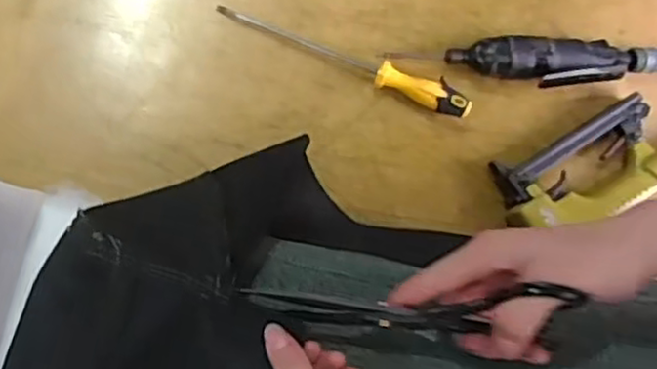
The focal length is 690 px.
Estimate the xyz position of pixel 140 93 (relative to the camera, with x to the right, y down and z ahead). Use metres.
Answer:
(-0.211, -0.102, 0.742)

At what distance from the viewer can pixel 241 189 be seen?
621 millimetres

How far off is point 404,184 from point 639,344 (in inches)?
11.24

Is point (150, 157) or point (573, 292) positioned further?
point (150, 157)

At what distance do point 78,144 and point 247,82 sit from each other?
7.99 inches

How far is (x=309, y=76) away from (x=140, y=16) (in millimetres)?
206

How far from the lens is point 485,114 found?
846 mm

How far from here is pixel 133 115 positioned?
738 millimetres

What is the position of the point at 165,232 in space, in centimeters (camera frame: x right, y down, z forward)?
(-12.9, 3.8, 53.4)

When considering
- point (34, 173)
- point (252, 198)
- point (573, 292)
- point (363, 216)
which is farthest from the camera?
point (363, 216)

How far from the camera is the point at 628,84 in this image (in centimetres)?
84.7

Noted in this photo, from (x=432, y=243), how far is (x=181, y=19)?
14.32 inches

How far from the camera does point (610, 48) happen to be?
831mm

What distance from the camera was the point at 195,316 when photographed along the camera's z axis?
1.578 feet

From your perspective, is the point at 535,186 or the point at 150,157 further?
the point at 535,186

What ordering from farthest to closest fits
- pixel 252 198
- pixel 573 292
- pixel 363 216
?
1. pixel 363 216
2. pixel 252 198
3. pixel 573 292

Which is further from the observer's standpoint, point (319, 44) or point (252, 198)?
point (319, 44)

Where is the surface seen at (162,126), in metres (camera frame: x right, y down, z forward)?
(-0.184, -0.064, 0.741)

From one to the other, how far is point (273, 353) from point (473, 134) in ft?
1.445

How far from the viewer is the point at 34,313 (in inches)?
19.37

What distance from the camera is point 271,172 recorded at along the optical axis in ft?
2.083

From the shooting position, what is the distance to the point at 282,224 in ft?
2.147

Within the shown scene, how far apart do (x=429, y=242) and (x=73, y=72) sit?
0.428 metres
